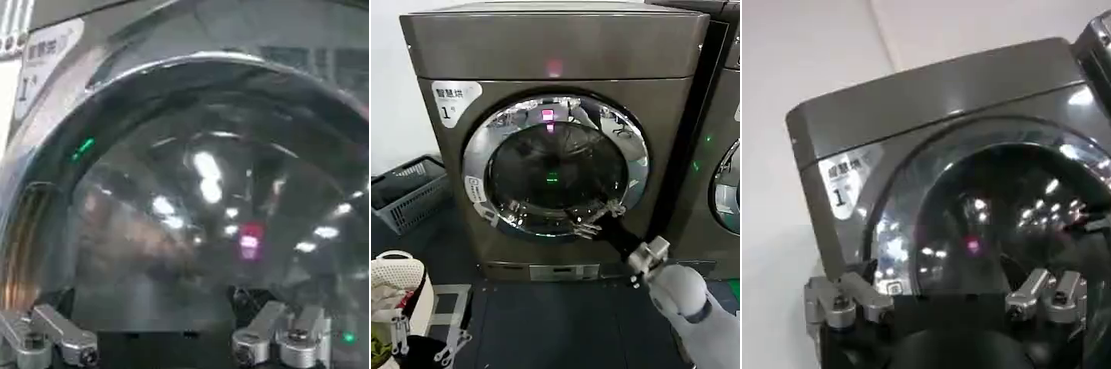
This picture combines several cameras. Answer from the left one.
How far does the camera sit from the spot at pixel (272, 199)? Roughly 37.3 cm
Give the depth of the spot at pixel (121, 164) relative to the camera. Roughly 44.4 cm
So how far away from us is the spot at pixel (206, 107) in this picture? Roughly 39.0 cm
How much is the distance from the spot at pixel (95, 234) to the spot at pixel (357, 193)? Roughly 27.6 cm
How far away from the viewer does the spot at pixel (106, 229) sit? Roughly 45.5 cm
